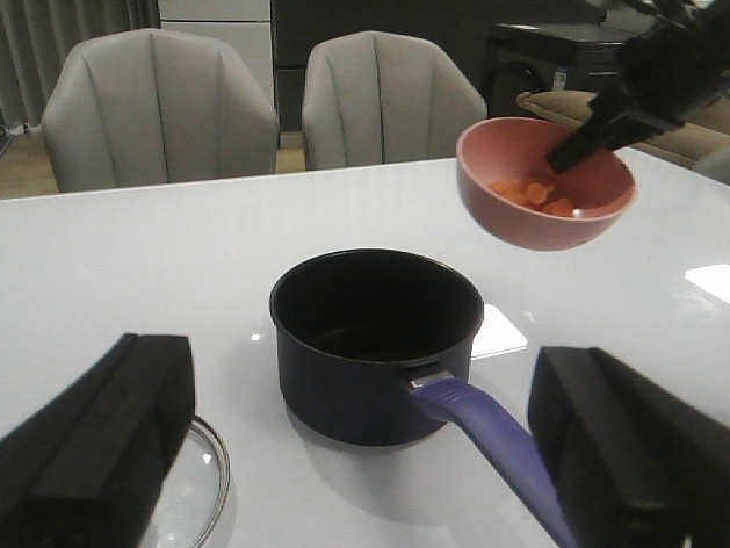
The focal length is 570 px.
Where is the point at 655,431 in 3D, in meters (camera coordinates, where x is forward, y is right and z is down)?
(0.083, 0.041, 0.022)

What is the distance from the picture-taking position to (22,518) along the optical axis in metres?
0.07

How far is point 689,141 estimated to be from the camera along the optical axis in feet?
4.58

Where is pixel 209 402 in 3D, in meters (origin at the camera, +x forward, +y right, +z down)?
(0.472, -0.127, 0.104)

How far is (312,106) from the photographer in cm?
125.7

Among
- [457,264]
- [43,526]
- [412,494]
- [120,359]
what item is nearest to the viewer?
[43,526]

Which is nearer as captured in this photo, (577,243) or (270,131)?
(577,243)

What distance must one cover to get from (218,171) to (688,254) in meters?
0.97

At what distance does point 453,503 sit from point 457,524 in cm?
1.5

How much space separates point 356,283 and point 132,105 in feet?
3.06

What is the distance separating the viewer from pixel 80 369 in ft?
1.66

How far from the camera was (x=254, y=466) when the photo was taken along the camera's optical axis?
0.42 metres

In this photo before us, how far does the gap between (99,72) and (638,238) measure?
106.5 cm

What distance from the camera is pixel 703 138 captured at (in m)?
1.38

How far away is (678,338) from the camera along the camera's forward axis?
0.57 meters

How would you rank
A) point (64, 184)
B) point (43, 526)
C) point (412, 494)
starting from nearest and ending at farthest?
point (43, 526)
point (412, 494)
point (64, 184)

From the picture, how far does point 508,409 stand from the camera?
0.47 m

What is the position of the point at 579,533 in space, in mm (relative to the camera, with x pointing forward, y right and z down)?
(90, 33, 39)

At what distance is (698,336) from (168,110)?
1112mm

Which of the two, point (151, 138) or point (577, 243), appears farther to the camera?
point (151, 138)

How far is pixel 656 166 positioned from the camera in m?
1.03

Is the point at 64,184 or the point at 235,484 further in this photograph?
the point at 64,184

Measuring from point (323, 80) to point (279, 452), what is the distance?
1.03 metres
